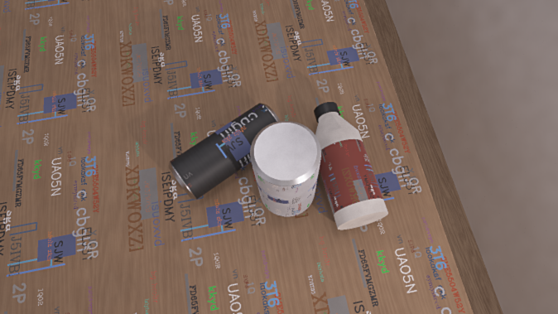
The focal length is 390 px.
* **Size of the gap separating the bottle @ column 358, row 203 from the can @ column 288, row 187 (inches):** 0.3
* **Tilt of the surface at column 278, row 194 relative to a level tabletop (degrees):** 90
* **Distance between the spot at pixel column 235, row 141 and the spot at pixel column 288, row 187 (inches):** 4.5
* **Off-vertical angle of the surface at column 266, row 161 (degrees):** 90
